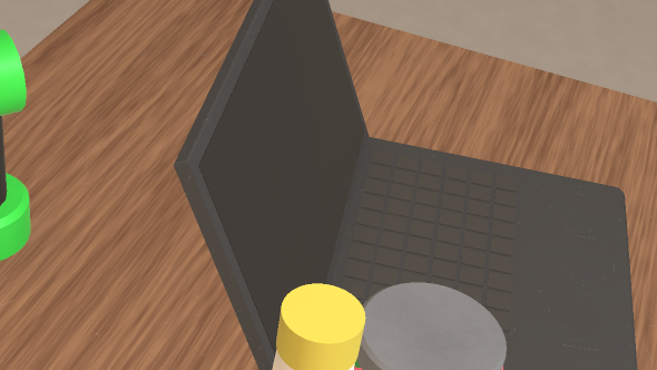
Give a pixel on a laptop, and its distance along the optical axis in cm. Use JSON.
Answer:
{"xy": [413, 218], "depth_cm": 79.2}

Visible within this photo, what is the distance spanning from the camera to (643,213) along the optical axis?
2.802 ft

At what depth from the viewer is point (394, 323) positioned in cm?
51.0

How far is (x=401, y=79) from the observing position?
37.93 inches

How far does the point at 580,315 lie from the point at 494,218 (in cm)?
10.4

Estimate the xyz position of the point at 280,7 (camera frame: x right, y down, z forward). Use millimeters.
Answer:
(-30, -112, 694)

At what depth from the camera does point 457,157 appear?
86.0 centimetres

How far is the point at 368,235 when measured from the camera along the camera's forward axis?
76.9 centimetres

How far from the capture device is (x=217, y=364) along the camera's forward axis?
0.672m

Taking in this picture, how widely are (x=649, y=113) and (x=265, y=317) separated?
0.502 metres

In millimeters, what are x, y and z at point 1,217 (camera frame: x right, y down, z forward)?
(-210, 21, 700)

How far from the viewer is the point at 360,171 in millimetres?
829

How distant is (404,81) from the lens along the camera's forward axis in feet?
3.154

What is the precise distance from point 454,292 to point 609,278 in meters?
0.272
